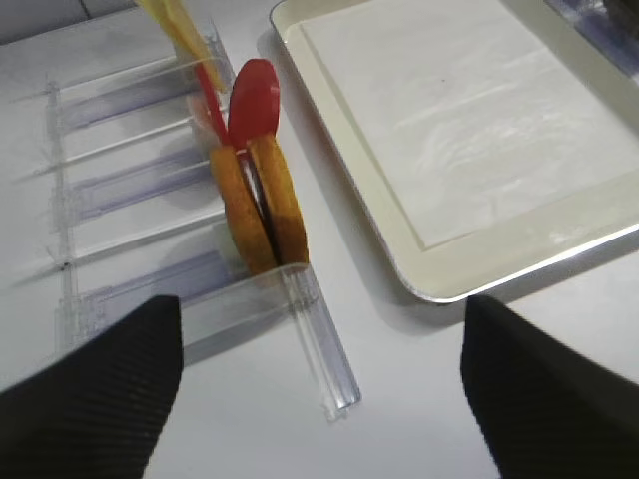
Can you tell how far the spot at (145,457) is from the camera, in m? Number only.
0.100
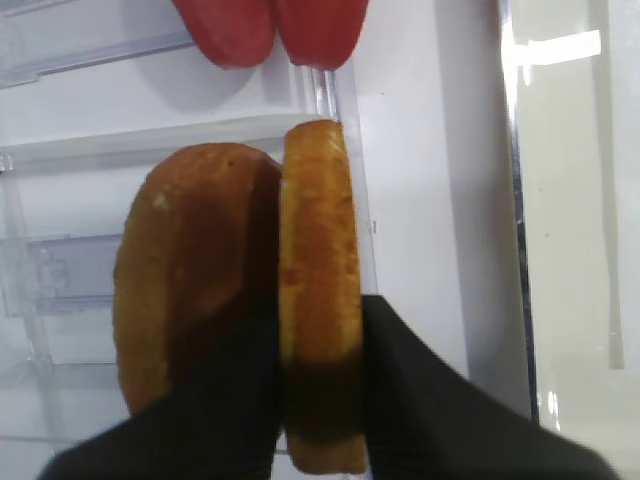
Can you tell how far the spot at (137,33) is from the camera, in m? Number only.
0.209
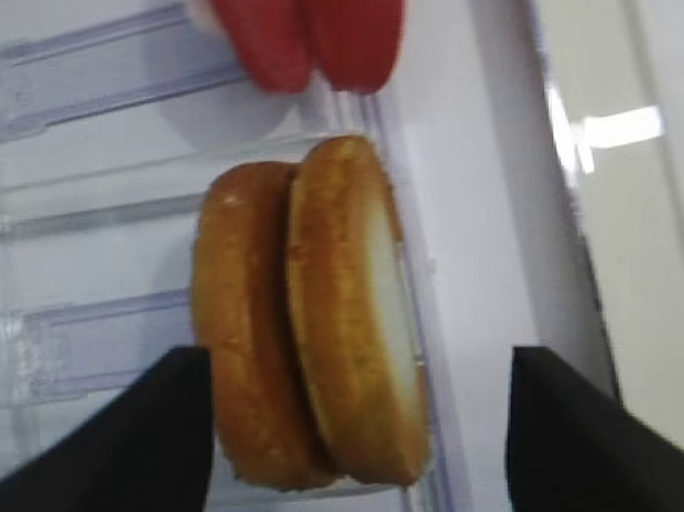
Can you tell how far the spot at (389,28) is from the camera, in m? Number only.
0.208
